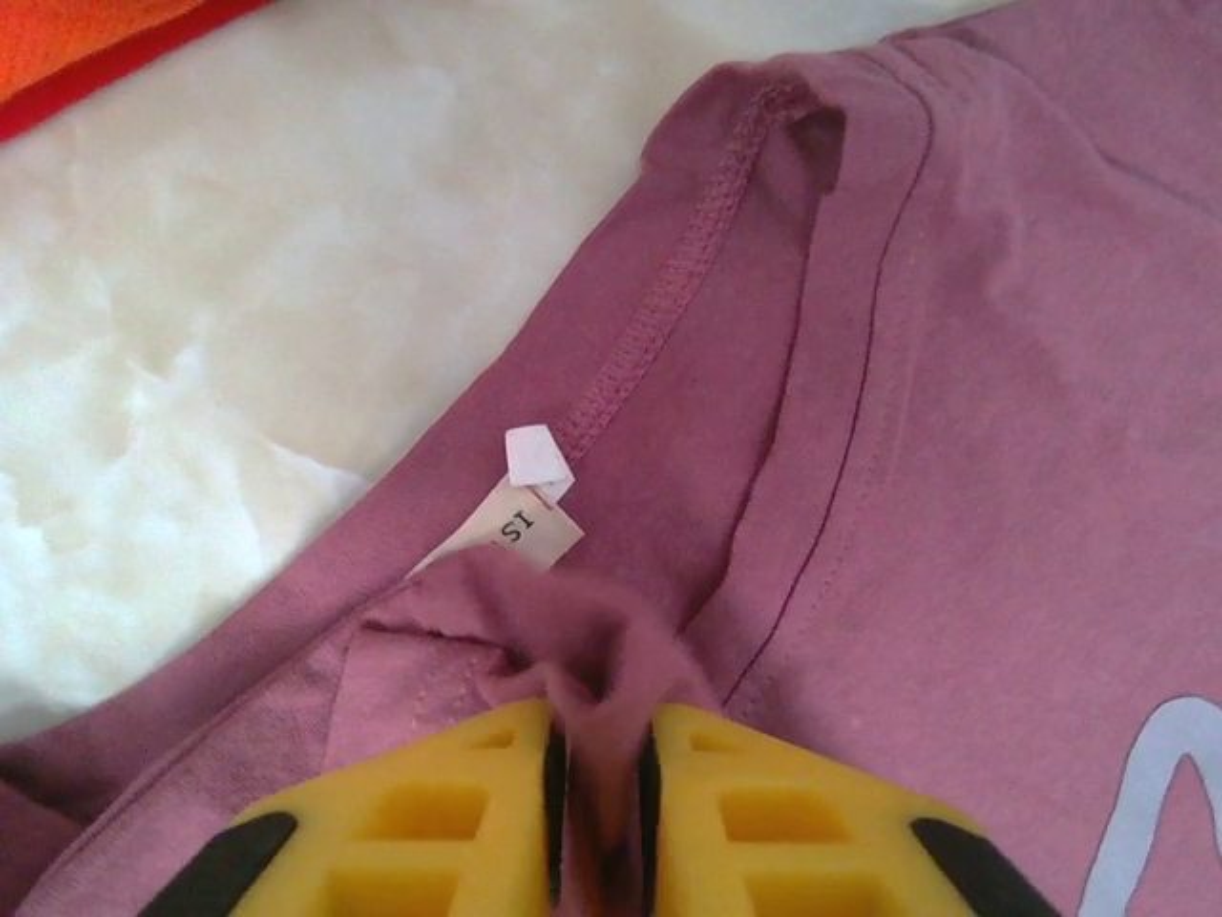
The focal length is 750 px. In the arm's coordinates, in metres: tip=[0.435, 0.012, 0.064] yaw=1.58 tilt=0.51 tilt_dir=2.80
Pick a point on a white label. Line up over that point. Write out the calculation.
White label: at (518, 526)
Spot straight below the gripper: (604, 739)
Gap right in the picture ≈ -0.008 m
Gap up in the picture ≈ 0.024 m
Picture right, in the arm's axes = (cos(yaw), sin(yaw)) = (cos(1.58), sin(1.58)) = (-0.009, 1.000)
Picture up, in the arm's axes = (-sin(yaw), cos(yaw)) = (-1.000, -0.009)
Move = gap right × picture right + gap up × picture up = -0.008 × (-0.009, 1.000) + 0.024 × (-1.000, -0.009) = (-0.024, -0.008) m
Target = tip + move = (0.435, 0.012) + (-0.024, -0.008) = (0.411, 0.004) m
Distance to move = √((-0.024)² + (-0.008)²) = 0.025 m
Lined up to begin with (within 0.02 m)? 0.025 ≥ 0.02, so no
